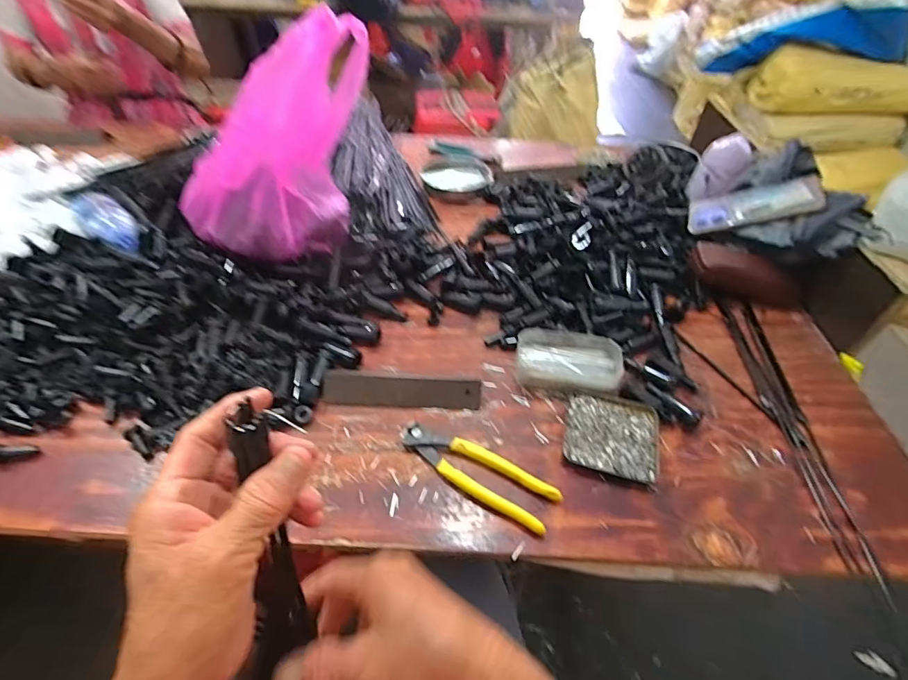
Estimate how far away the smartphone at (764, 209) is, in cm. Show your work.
Edges: (687, 222), (824, 191)
Actual size parallel to the image plane ≈ 20.6 cm
Size in pixels = sqrt((824 - 687)^2 + (222 - 191)^2) = 140 px
Focal length ≈ 460 px
Distance = focal length * actual size / size in pixels = 460 * 20.6 / 140 = 67.7 cm
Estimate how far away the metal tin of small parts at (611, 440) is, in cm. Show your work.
Edges: (562, 444), (659, 444)
Actual size parallel to the image plane ≈ 10.6 cm
Size in pixels = 659 - 562 = 97 px
Distance = focal length * actual size / size in pixels = 460 * 10.6 / 97 = 50.3 cm
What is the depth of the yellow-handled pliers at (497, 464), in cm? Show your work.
Edges: (412, 424), (555, 503)
Actual size parallel to the image plane ≈ 16.4 cm
Size in pixels = sqrt((555 - 412)^2 + (503 - 424)^2) = 163 px
Distance = focal length * actual size / size in pixels = 460 * 16.4 / 163 = 46.3 cm
